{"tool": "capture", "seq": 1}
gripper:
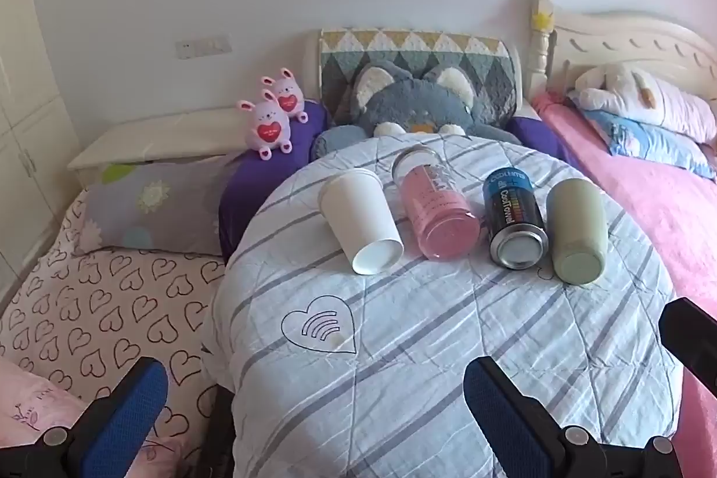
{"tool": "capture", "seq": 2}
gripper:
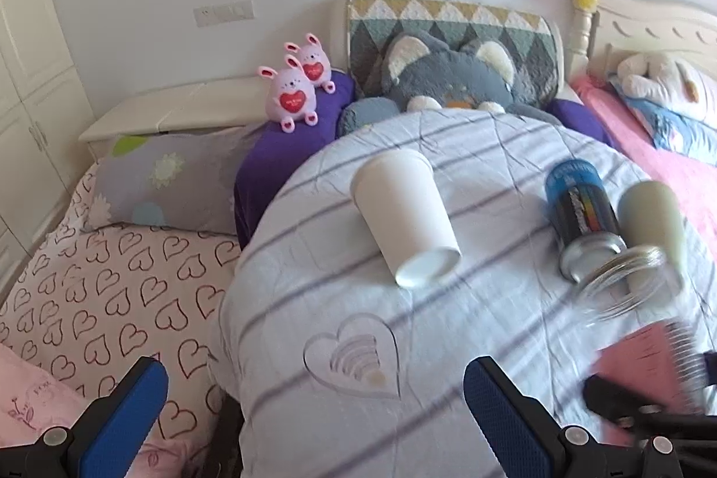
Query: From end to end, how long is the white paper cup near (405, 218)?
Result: 107 mm.
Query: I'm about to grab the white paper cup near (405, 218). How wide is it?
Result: 60 mm.
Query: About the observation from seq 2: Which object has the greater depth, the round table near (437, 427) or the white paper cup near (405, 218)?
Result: The white paper cup.
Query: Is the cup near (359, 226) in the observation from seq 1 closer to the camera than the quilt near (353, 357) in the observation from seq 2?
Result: No.
